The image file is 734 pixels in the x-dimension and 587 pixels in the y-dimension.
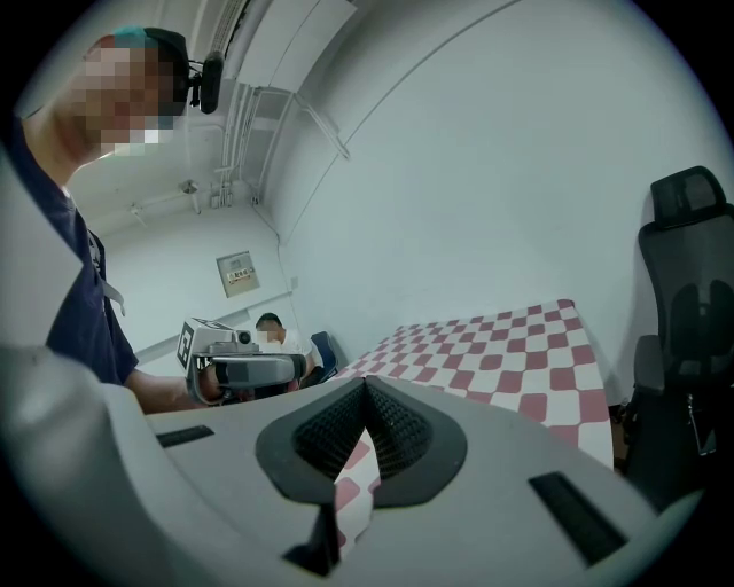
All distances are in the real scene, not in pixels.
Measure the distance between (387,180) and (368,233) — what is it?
359 mm

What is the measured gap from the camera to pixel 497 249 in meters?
0.657

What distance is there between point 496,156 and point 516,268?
48.7 centimetres

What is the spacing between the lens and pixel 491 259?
27.22 inches

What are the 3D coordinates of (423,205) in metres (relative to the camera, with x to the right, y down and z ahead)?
(0.301, -0.436, 0.823)

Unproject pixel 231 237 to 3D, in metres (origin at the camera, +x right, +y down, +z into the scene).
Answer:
(-1.958, -0.754, 2.090)

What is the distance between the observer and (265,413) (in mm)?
58

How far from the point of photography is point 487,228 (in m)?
0.656

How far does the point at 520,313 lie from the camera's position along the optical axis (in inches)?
24.98

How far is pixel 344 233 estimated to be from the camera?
4.237ft

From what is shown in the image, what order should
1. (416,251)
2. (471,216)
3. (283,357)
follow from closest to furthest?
(283,357)
(471,216)
(416,251)

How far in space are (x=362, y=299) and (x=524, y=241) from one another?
112.4 cm

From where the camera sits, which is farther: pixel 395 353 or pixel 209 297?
pixel 209 297

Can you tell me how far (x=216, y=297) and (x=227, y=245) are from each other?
749mm

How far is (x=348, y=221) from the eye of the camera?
1.228 meters

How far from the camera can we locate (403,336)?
1054 millimetres

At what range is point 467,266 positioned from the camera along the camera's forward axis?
78.5cm

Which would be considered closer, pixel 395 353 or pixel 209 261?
pixel 395 353

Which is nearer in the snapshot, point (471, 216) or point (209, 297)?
point (471, 216)

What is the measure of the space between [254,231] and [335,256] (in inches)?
69.90

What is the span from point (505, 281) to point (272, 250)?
2792 millimetres

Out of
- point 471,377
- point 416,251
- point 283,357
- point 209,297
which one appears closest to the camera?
point 283,357

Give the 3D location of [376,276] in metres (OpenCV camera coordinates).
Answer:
(0.078, -0.092, 1.225)
